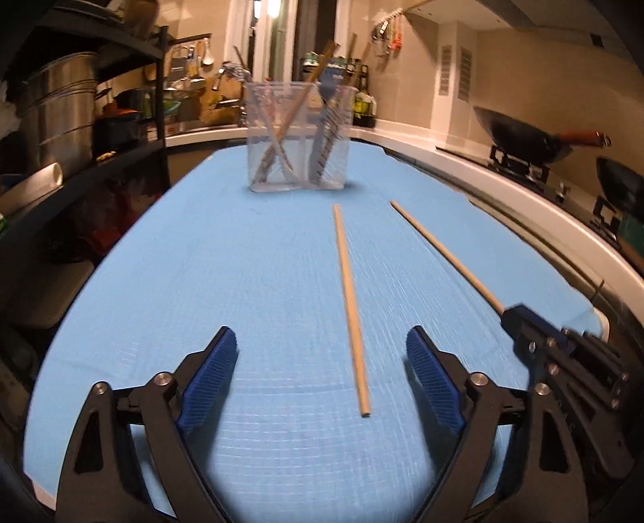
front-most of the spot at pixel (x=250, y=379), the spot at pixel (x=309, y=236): The spot at pixel (x=250, y=379).
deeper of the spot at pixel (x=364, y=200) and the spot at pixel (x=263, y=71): The spot at pixel (x=263, y=71).
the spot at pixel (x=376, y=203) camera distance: 12.4 inches.
